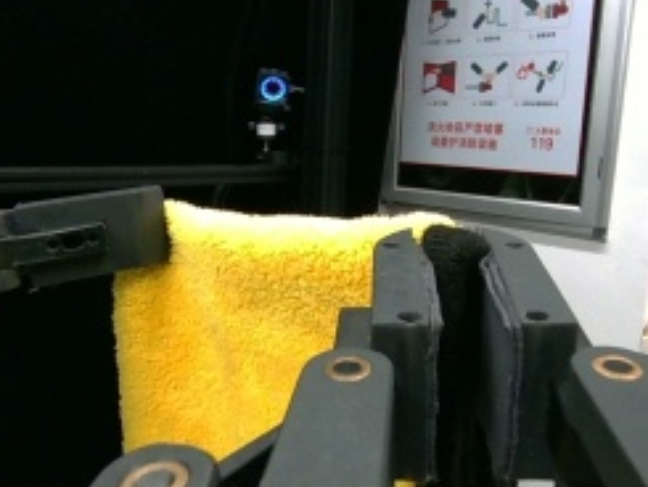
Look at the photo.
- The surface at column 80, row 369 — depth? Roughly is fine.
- 130 cm.
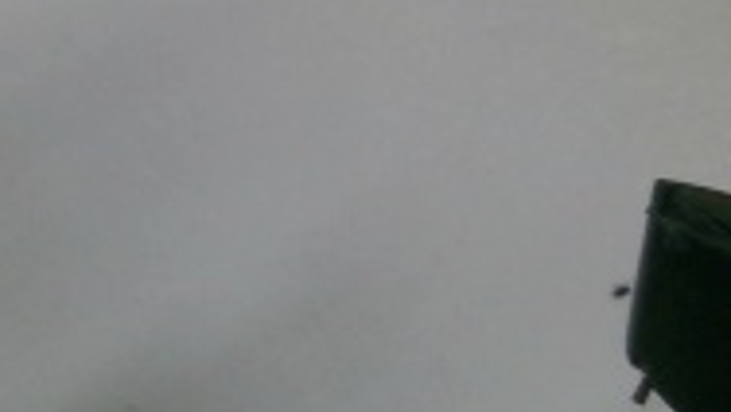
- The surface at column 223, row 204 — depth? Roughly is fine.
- 16 cm.
